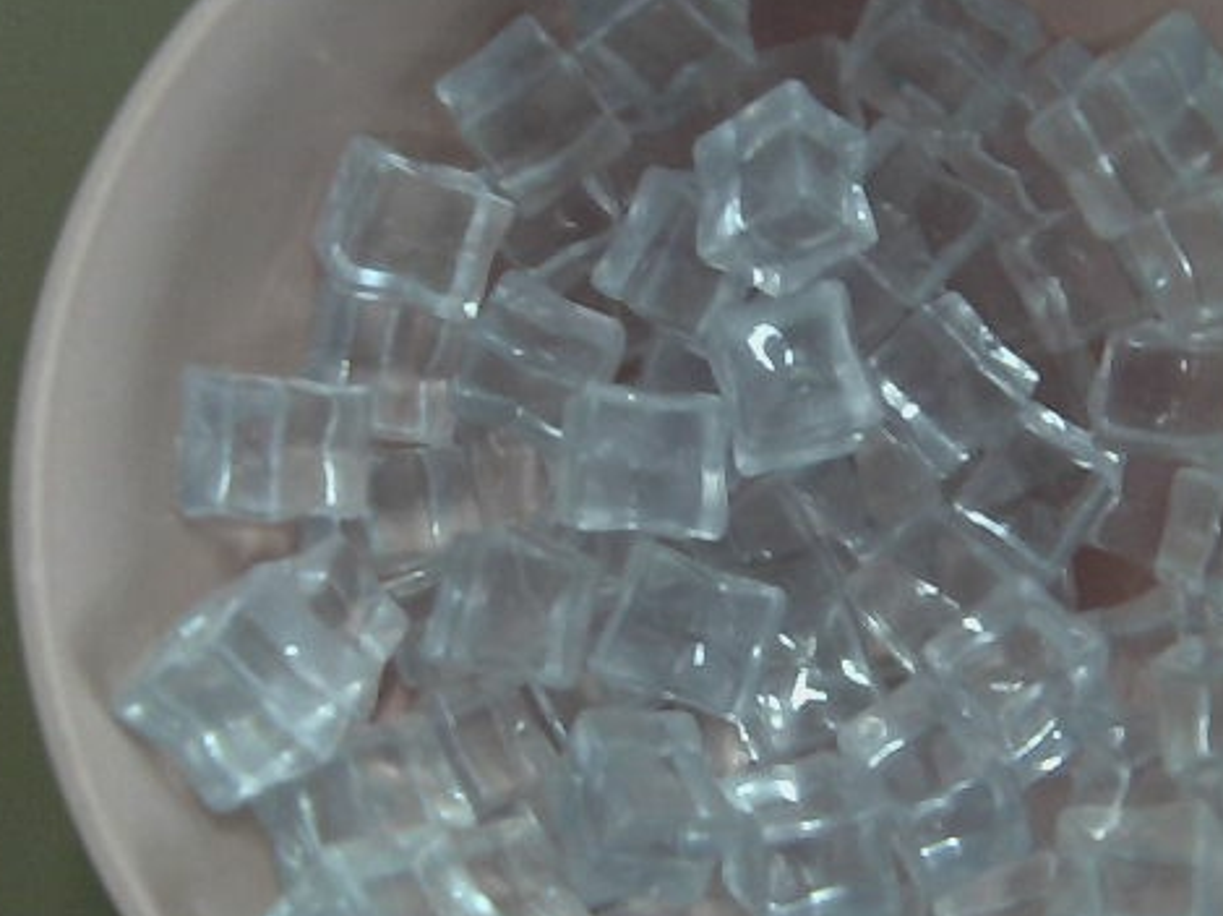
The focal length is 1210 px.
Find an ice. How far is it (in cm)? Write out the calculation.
Pixel: (408, 233)
Edge pixels: (326, 201), (491, 258)
Apparent size = sqrt((491 - 326)^2 + (258 - 201)^2) = 175 px
Actual size: about 2.7 cm
Distance from the camera = focal length * actual size / apparent size = 1210 * 2.7 / 175 = 18.7 cm
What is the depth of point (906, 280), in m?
0.205
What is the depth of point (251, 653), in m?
0.177
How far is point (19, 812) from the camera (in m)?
0.245
